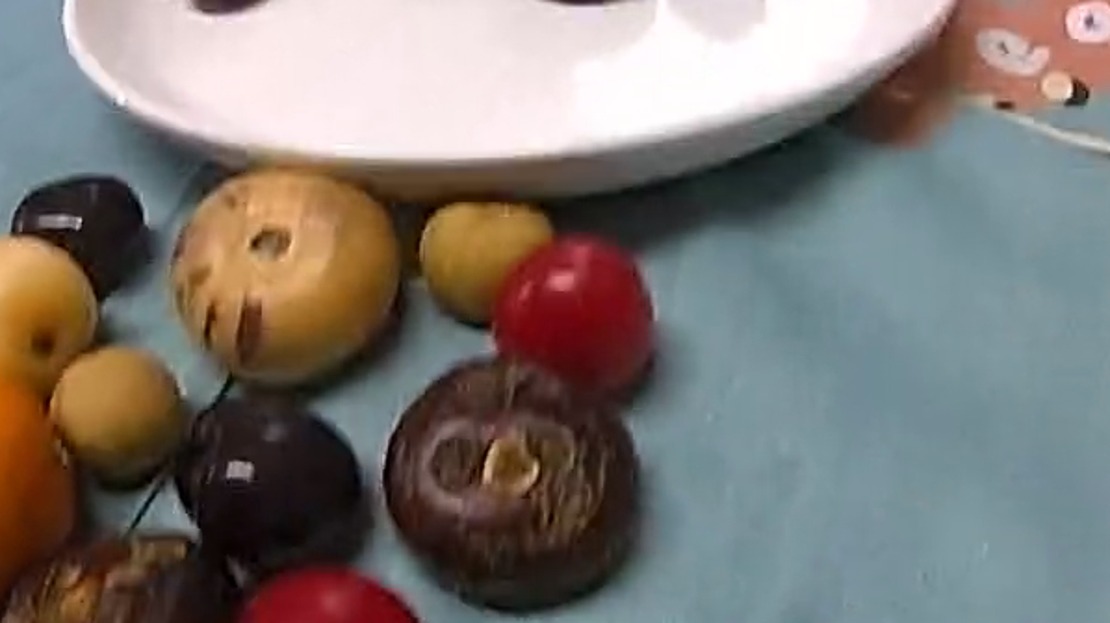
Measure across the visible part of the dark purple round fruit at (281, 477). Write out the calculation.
Actual size ≈ 3.1 cm
Edge pixels: (181, 498), (359, 462)
Size in the image = √((359 - 181)² + (498 - 462)²) = 182 px
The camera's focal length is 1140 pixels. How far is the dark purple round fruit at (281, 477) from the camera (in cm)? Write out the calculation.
Distance from the camera = focal length · actual size / size in the image = 1140 · 3.1 / 182 = 19.4 cm
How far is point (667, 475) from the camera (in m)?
0.205
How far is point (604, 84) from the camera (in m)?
0.277
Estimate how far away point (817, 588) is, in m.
0.187
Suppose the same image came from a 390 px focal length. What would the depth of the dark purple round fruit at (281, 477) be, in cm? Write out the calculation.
Distance from the camera = focal length · actual size / size in the image = 390 · 3.1 / 182 = 6.6 cm
